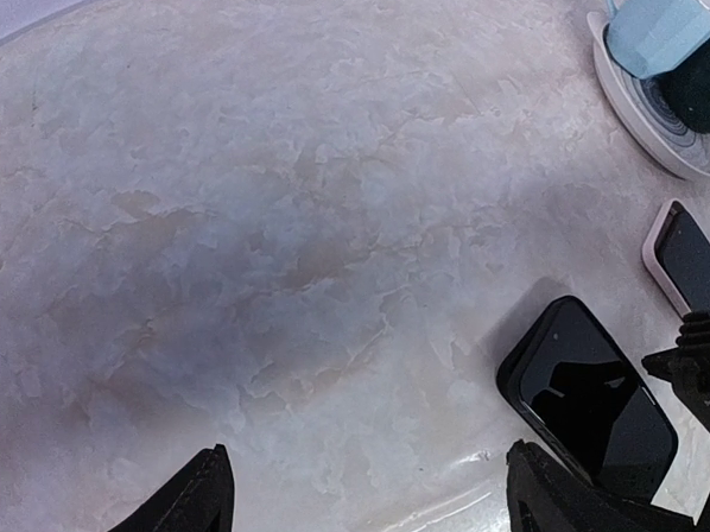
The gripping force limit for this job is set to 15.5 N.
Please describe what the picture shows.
The picture shows a pale, marbled surface with a glossy black rectangular object at the lower right, a dark-faced object with a pinkish edge near the right side, a round plate holding a light blue item and a dark item at the upper right, and black gripper parts along the lower and right edges.
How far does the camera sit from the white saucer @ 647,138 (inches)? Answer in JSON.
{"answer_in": 10.8}
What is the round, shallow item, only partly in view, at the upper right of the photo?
A plate or saucer.
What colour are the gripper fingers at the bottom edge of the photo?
The gripper fingers are black.
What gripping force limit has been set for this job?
The gripping force limit is set to 15.5 N.
